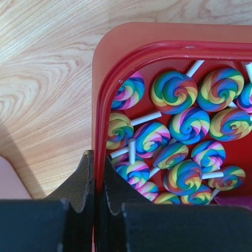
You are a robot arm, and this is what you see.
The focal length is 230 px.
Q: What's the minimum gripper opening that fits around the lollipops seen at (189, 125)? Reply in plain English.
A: Around 1.1in, I'd say.
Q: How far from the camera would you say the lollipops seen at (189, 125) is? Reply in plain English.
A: Looks like 6.2in.
